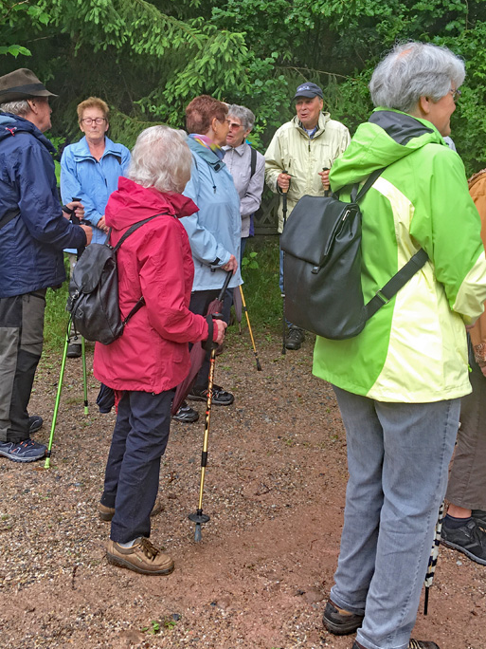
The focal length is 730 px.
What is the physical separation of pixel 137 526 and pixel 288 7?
261 inches

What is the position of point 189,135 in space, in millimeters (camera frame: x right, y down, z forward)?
(-359, -1279, 4878)

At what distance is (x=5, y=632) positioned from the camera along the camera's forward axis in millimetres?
3027

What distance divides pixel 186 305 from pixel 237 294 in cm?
357

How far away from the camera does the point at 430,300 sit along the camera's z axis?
2455 mm

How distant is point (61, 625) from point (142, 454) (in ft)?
2.45

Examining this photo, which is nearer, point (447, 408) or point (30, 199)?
point (447, 408)

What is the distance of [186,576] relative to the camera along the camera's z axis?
341 centimetres

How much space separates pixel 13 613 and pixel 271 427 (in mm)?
2486

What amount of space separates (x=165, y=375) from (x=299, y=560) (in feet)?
3.74

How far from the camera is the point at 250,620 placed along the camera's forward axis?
3091 mm

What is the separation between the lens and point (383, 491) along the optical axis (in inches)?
108

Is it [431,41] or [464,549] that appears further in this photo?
[431,41]

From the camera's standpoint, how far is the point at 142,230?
3.11m

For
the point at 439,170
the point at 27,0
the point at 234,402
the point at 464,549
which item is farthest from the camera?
the point at 27,0

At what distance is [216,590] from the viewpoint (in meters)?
3.30

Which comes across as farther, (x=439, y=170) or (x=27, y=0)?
(x=27, y=0)

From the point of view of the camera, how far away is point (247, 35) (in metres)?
8.16

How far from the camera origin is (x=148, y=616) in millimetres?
3105

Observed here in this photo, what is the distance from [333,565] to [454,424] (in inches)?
49.5

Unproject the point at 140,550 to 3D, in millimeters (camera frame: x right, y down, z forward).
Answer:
(-467, 1029, 3401)

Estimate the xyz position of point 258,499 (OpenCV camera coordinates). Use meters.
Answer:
(0.09, 0.99, 4.20)

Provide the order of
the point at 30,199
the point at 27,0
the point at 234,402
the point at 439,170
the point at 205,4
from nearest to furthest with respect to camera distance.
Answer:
the point at 439,170 → the point at 30,199 → the point at 234,402 → the point at 27,0 → the point at 205,4
